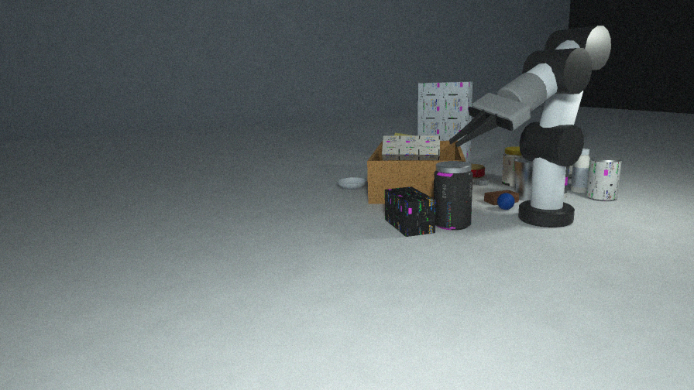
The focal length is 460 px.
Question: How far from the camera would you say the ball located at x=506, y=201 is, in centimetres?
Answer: 115.2cm.

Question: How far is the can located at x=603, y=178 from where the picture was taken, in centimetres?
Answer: 120.1cm.

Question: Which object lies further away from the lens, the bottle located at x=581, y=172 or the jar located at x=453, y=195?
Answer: The bottle.

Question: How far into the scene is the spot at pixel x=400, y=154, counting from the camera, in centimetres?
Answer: 130.0cm.

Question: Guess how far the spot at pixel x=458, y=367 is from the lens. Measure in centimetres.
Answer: 55.6cm.

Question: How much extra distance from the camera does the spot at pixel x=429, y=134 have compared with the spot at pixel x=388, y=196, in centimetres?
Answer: 62.3cm.

